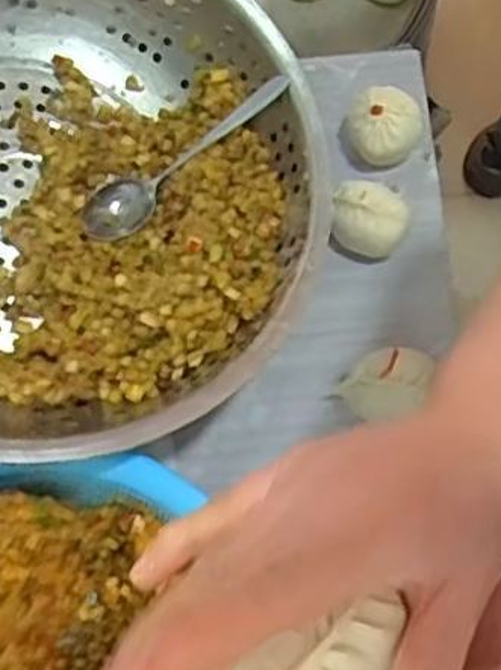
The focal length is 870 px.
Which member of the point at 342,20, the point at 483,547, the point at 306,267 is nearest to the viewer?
the point at 483,547

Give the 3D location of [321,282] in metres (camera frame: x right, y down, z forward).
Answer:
(0.060, -0.045, 0.737)

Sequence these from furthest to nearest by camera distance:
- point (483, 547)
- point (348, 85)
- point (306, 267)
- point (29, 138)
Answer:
point (348, 85) > point (29, 138) > point (306, 267) > point (483, 547)

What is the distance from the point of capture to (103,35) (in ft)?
2.336

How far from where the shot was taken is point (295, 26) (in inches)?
43.11

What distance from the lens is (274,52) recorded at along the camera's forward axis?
662mm

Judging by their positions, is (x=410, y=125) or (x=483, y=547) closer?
(x=483, y=547)

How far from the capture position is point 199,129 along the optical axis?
2.270ft

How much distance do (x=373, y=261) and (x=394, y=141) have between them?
103 millimetres

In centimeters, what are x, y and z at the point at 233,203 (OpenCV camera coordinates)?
(-1.2, -9.5, 62.6)

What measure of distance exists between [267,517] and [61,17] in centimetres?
53.9

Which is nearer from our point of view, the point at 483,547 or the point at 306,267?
the point at 483,547

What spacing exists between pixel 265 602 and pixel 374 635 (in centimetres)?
5.2

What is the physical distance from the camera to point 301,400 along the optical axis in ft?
2.333

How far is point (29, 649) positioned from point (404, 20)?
868 millimetres

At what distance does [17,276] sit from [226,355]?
0.543 ft

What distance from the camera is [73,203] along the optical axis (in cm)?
68.2

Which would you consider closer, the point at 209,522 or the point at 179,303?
the point at 209,522

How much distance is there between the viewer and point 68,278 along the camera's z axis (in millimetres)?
646

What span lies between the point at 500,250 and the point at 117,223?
97.5 cm

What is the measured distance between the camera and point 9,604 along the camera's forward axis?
1.821ft

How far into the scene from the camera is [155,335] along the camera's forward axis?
61.9 cm

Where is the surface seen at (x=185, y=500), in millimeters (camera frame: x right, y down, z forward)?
(-40, 103, 580)
